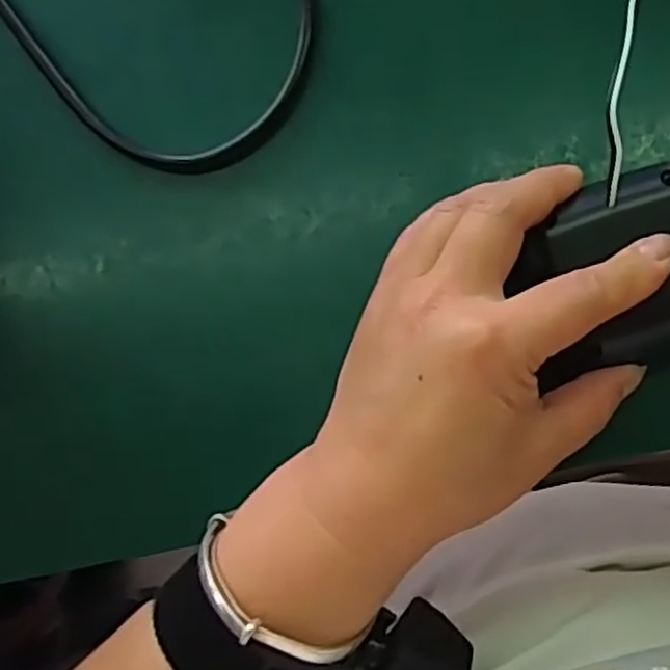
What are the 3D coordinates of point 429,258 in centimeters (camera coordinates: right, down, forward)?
(3.3, -2.6, 24.3)

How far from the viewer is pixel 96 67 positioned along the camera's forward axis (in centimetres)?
32.2

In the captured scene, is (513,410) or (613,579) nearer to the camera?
(513,410)

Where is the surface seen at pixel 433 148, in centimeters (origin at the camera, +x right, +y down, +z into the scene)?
(4.1, -7.4, 29.0)

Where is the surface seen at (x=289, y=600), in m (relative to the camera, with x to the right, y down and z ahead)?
(-0.011, 0.079, 0.230)

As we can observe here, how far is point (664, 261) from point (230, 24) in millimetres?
201

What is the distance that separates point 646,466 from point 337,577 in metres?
0.264

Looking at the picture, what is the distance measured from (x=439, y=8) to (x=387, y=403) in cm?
16.7

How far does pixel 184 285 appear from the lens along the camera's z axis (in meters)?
0.305

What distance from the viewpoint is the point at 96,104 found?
0.319m

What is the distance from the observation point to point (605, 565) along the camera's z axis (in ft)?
1.117

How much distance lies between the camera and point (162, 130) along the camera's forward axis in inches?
12.31

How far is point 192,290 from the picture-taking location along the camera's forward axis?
0.304m

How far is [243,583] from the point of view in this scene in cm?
23.4

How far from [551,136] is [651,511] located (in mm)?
222

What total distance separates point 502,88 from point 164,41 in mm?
139

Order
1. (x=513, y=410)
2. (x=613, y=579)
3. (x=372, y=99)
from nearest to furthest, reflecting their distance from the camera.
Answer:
(x=513, y=410), (x=372, y=99), (x=613, y=579)

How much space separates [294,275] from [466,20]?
0.123 metres

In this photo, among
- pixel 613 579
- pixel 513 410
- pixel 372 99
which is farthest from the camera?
pixel 613 579

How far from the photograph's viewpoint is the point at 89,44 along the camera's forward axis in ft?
1.063

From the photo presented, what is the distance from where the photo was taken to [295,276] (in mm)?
297
